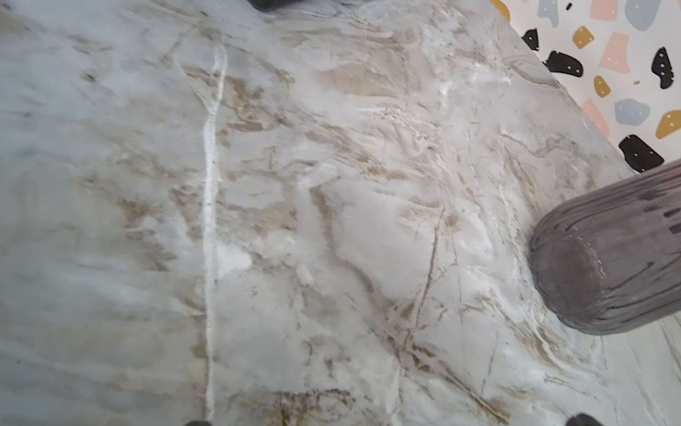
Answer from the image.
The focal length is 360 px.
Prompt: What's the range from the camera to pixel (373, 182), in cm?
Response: In camera coordinates, pixel (373, 182) has a depth of 24.7 centimeters.

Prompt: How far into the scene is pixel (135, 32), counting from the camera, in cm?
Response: Seen from the camera, pixel (135, 32) lies at a depth of 22.8 centimeters.

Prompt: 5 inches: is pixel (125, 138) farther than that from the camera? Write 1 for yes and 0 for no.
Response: 1

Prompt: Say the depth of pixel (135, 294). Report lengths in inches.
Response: The distance between the lens and pixel (135, 294) is 6.8 inches.

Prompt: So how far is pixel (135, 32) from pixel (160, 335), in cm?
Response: distance from pixel (135, 32) to pixel (160, 335) is roughly 16.1 centimeters

